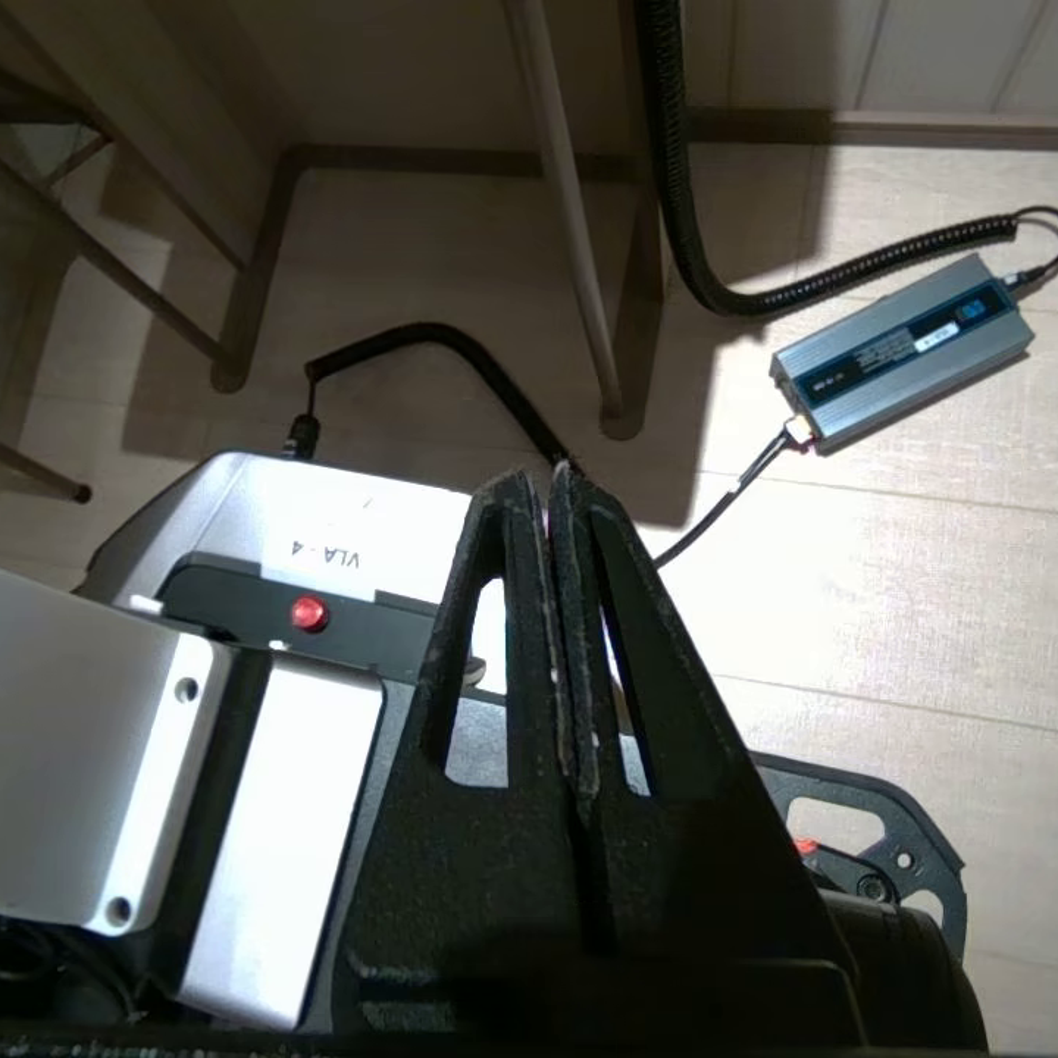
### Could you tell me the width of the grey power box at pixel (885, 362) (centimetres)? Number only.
10.8

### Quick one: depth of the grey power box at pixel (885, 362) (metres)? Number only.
0.925

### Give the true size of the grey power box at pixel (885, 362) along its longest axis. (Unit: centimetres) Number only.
22.5

